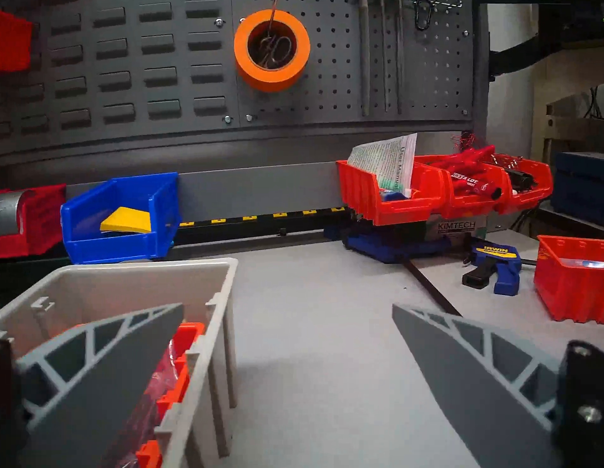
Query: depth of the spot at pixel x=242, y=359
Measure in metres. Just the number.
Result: 0.301
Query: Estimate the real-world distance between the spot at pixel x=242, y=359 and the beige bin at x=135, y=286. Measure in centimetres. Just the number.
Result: 13.2
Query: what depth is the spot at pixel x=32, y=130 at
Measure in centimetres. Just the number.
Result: 42.2
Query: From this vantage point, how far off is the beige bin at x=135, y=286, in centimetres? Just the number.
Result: 22.7
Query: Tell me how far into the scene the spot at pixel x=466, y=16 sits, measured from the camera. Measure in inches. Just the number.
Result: 20.5
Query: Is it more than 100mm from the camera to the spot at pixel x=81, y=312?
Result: yes
